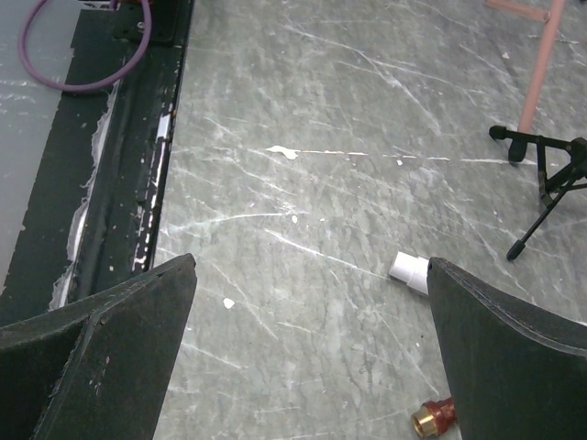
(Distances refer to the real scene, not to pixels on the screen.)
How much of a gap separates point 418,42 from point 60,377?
0.58 metres

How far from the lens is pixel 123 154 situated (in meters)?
0.43

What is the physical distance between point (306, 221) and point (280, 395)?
167mm

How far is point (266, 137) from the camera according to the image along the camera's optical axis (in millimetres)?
454

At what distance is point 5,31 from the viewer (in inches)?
19.12

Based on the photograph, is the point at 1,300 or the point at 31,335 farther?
the point at 1,300

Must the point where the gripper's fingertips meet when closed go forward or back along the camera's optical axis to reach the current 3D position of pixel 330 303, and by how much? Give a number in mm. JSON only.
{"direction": "forward", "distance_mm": 232}

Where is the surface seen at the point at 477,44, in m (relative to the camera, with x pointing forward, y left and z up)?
(0.545, -0.262, 0.250)

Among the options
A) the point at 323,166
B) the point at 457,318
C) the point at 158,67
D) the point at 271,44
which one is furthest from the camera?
the point at 271,44

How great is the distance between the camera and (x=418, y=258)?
0.38 m

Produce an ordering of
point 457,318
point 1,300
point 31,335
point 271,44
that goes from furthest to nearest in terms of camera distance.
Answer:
point 271,44 > point 1,300 > point 457,318 > point 31,335

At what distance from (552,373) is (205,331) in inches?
13.08

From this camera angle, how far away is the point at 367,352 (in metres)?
0.36

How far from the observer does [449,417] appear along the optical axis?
0.33m

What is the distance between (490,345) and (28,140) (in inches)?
18.79

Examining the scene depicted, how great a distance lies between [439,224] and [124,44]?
42.5 centimetres

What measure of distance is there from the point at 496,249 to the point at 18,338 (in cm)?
43.4

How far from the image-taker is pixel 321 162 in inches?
17.52

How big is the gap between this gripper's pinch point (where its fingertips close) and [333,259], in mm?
253

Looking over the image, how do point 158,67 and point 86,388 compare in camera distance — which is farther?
point 158,67

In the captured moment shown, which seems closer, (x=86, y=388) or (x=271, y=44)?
(x=86, y=388)

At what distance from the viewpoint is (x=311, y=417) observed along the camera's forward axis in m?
0.34

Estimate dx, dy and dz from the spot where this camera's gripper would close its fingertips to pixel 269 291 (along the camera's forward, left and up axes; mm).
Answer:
(233, 28, -50)

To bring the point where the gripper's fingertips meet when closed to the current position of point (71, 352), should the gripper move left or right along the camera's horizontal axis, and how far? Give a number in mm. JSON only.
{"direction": "left", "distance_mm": 50}

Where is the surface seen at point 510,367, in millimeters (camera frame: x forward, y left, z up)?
(79, -45, -31)

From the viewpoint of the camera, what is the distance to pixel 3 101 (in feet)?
1.46

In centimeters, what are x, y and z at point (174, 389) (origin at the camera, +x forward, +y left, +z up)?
(34.4, 10.0, -14.3)
